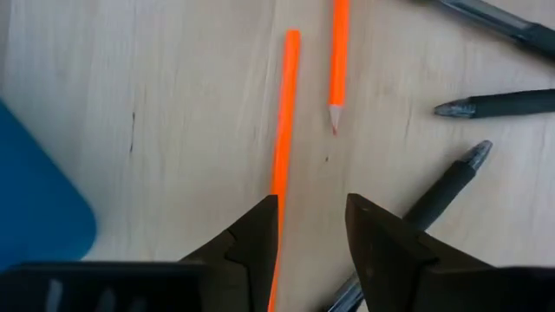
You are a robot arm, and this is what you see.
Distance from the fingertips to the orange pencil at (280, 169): 3.2 centimetres.
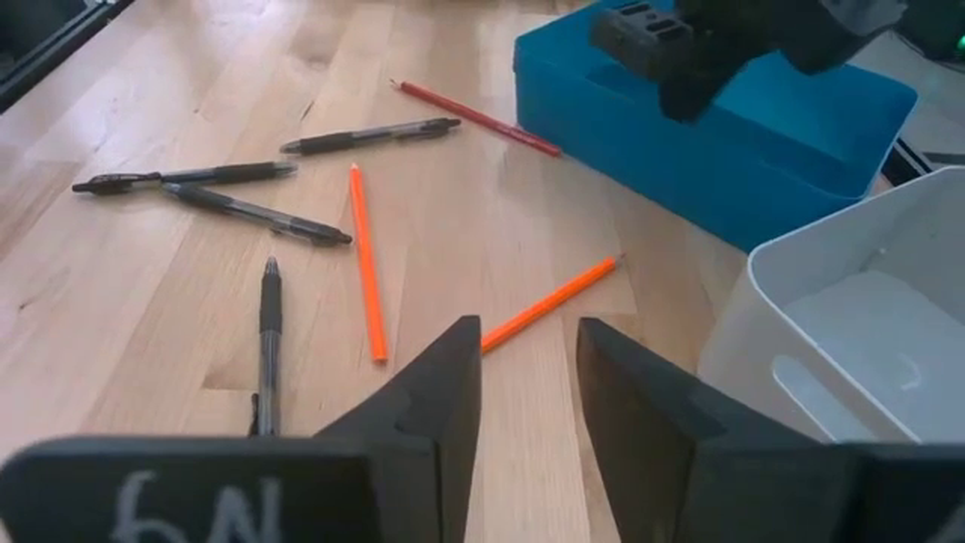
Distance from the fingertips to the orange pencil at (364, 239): 22.6 centimetres.
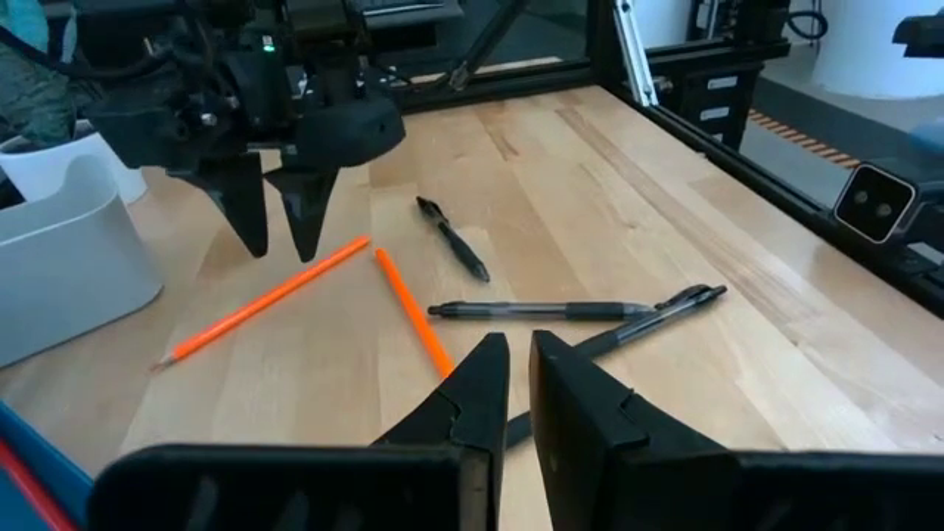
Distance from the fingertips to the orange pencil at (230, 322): 27.8 centimetres.
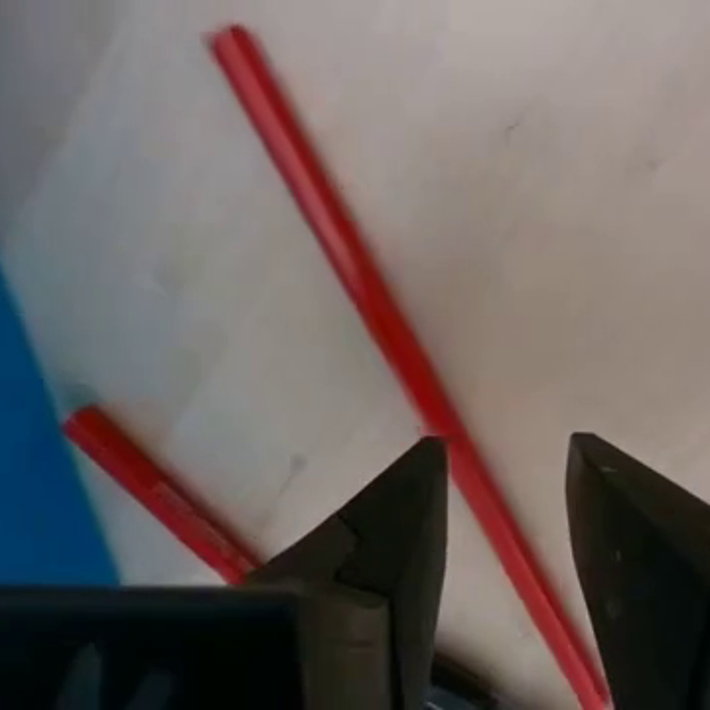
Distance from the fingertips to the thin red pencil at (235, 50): 8.8 centimetres.
